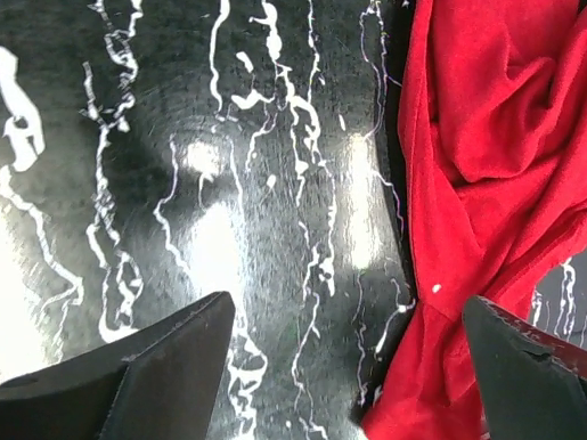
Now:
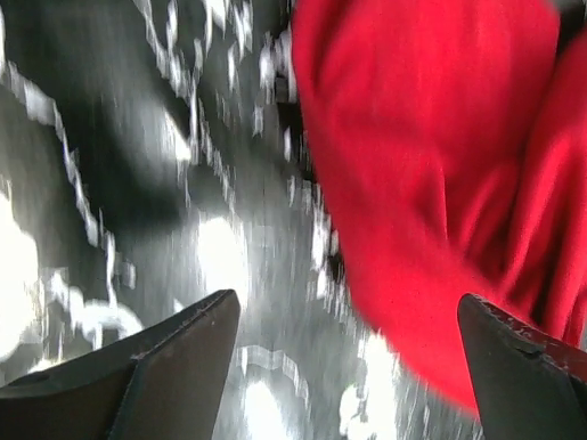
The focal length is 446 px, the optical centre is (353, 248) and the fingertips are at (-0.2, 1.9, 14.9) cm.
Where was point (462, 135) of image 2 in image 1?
[520, 35]
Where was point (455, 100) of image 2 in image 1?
[516, 13]
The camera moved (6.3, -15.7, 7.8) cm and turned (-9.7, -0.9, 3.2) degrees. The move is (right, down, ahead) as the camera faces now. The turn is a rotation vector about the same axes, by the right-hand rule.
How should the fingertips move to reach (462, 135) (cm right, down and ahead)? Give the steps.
Same point in image 1: (520, 35)
Lens distortion: small
Without the rotation = (520, 35) rotated by (9.7, 0.9, -3.2) degrees = (531, -79)
Disparity in y = -79 - 135 = -214 px
Pixels from centre = -79 - 248 = -327 px
Depth = (focal length * move down - pixels from centre * move ahead) / disparity = (446 * (-15.7) - (-327) * 7.8) / (-214) = (-7002.2 - (-2550.6)) / (-214) = -4451.6 / (-214) = 20.8 cm
Right of the camera = (x - centre x) * depth / focal length = (462 - 353) * 20.8 / 446 = 5.1 cm
Down from the camera = (y - centre y) * depth / focal length = (135 - 248) * 20.8 / 446 = -5.3 cm
From the fingertips = (right, down, depth) - fingertips = (5.1, -5.3, 20.8) - (-0.2, 1.9, 14.9) = (5.3, -7.2, 5.9) cm
Between the fingers? no
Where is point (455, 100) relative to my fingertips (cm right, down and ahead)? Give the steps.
Same point in image 1: (516, 13)
Lens distortion: small
Without the rotation = (516, 13) rotated by (9.7, 0.9, -3.2) degrees = (526, -107)
Disparity in y = -107 - 100 = -207 px
Pixels from centre = -107 - 248 = -355 px
Depth = (focal length * move down - pixels from centre * move ahead) / disparity = (446 * (-15.7) - (-355) * 7.8) / (-207) = (-7002.2 - (-2769)) / (-207) = -4233.2 / (-207) = 20.5 cm
Right of the camera = (x - centre x) * depth / focal length = (455 - 353) * 20.5 / 446 = 4.7 cm
Down from the camera = (y - centre y) * depth / focal length = (100 - 248) * 20.5 / 446 = -6.8 cm
From the fingertips = (right, down, depth) - fingertips = (4.7, -6.8, 20.5) - (-0.2, 1.9, 14.9) = (4.9, -8.7, 5.6) cm
Between the fingers? no
